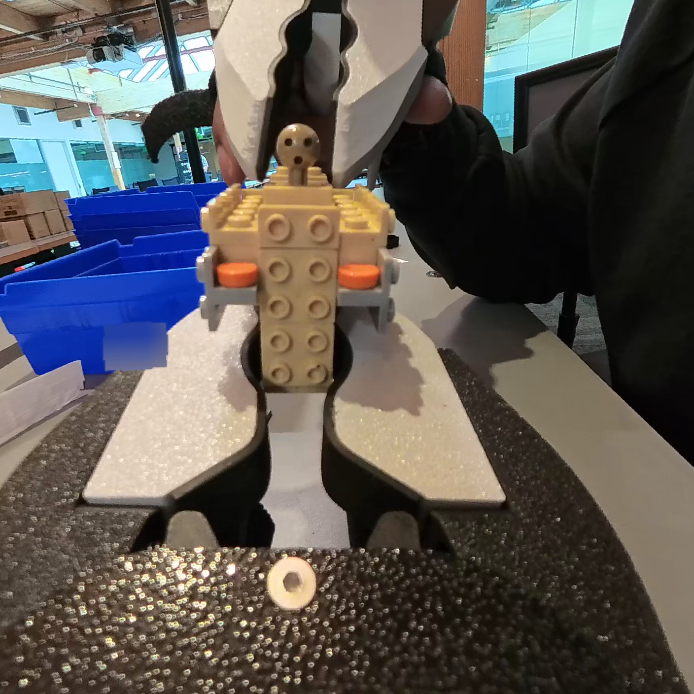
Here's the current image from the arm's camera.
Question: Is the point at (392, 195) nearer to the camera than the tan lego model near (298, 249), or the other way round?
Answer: the tan lego model near (298, 249)

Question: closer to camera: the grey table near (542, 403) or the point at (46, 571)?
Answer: the point at (46, 571)

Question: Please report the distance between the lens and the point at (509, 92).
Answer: 4.031m

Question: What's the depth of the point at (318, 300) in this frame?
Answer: 0.080m

